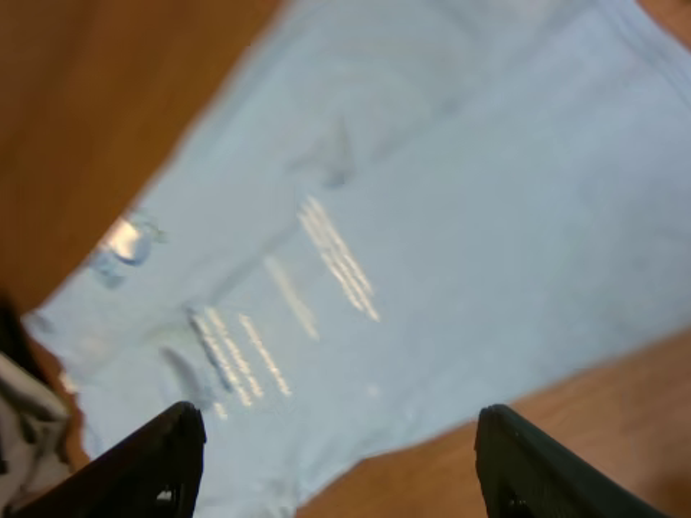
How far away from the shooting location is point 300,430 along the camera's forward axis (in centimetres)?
43.2

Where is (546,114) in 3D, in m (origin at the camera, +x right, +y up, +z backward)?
(0.130, 0.094, -0.302)

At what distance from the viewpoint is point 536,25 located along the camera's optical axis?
29.9 cm

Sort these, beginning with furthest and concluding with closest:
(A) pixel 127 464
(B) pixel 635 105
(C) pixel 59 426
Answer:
(C) pixel 59 426 → (B) pixel 635 105 → (A) pixel 127 464

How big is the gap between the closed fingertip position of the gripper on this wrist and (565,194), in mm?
263

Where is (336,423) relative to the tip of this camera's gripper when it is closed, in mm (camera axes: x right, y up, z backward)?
(-7, -111, -317)

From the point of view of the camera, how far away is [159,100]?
47.6 centimetres

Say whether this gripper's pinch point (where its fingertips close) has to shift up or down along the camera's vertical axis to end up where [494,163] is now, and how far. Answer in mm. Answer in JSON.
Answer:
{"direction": "up", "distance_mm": 100}

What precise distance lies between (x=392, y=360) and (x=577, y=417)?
5.37 inches

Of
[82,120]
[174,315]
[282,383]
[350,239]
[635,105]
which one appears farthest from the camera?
[82,120]

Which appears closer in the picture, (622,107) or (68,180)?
(622,107)

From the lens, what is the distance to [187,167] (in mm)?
467

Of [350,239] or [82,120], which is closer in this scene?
[350,239]

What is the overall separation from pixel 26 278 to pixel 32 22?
0.341 metres

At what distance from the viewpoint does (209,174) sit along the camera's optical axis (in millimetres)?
453

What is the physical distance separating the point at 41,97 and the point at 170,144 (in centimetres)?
24.8

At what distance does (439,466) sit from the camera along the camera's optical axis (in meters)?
0.367

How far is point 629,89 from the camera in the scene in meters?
0.278

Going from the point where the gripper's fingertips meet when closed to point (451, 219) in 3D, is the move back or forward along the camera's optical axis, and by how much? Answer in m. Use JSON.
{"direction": "forward", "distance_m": 0.246}

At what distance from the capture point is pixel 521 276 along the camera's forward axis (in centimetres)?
32.1

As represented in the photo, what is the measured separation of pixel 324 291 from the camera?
1.320 ft

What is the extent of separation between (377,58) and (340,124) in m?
0.057

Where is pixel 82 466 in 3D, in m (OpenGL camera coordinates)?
(-0.361, -0.286, -0.631)

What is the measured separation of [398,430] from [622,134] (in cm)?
26.9

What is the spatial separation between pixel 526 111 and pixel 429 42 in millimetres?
86

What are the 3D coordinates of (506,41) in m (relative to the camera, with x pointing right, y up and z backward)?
(0.106, 0.145, -0.309)
